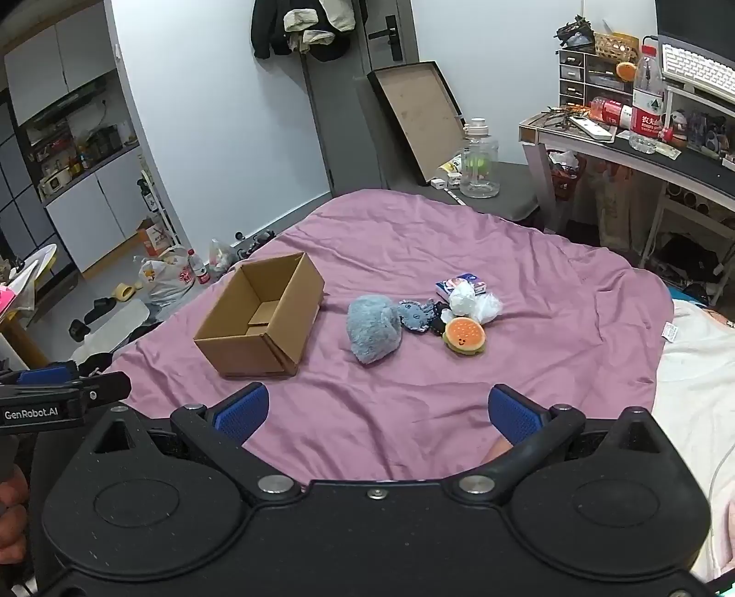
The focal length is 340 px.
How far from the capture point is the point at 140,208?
212.9cm

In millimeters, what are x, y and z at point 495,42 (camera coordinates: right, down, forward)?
(391, -860, 841)

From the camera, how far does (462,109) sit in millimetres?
1109

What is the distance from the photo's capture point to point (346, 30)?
3.556 feet

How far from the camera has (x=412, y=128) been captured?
3.247 ft

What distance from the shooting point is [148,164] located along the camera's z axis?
1.275 metres

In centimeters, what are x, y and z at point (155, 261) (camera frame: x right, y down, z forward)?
(-106.6, -20.3, 139.8)

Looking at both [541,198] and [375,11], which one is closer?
[541,198]

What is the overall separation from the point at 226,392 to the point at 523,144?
73.6 centimetres

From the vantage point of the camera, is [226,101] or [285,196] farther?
[285,196]

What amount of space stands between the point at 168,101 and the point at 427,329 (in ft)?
4.915

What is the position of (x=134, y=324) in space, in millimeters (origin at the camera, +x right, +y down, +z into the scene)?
(-1218, 104, 1415)

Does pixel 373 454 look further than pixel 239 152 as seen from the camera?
No

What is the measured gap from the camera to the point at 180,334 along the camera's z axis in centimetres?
63.8

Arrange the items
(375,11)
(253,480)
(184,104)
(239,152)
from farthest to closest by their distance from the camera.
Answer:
(239,152) > (184,104) > (375,11) > (253,480)

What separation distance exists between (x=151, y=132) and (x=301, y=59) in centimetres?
87.4

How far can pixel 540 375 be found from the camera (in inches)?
16.68

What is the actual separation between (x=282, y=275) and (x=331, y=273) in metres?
0.111

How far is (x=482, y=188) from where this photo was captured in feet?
2.920

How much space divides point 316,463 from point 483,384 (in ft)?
0.781

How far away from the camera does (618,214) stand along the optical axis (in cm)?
75.8

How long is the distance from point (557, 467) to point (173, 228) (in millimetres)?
1919

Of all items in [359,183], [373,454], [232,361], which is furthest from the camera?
[359,183]
